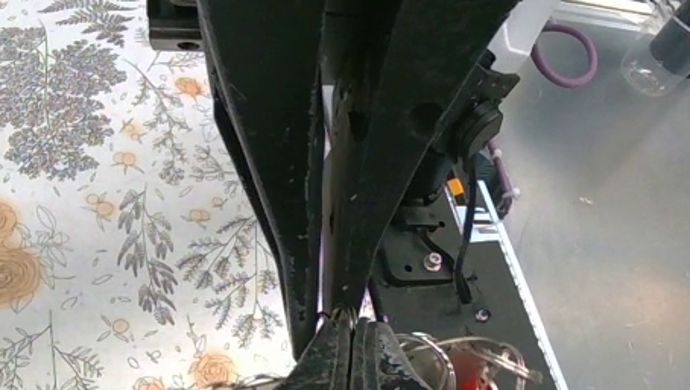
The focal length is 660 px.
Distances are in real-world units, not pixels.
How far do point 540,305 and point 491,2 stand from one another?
1.405 ft

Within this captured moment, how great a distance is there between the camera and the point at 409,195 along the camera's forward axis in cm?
50.7

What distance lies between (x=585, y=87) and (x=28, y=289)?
0.577 meters

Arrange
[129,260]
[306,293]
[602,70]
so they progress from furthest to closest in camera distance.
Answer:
[602,70] > [129,260] > [306,293]

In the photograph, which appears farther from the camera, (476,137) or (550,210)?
(550,210)

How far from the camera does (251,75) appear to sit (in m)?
0.117

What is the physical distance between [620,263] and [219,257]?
0.344 metres

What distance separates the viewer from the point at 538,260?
53.0 cm

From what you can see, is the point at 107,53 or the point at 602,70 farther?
the point at 602,70

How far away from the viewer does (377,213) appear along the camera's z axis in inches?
5.79

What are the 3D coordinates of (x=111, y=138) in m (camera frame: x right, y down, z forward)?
(-0.169, -0.040, 0.485)

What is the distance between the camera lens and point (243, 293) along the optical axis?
1.429 feet

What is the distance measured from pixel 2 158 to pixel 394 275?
0.279 m

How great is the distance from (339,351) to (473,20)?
2.44 inches

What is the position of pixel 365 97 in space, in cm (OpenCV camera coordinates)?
(0.4, -1.9, 12.9)

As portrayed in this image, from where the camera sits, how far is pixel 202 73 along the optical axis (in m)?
0.554

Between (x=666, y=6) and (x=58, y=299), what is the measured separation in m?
0.682

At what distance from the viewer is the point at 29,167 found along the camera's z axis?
449 mm

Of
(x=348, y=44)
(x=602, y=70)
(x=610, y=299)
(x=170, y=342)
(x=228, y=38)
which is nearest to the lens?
(x=228, y=38)

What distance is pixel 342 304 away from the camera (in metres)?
0.163

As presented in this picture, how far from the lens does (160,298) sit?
416 mm

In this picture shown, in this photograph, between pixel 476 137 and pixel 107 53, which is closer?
pixel 476 137

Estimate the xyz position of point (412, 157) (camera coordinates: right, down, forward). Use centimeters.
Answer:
(1.4, -0.8, 13.8)
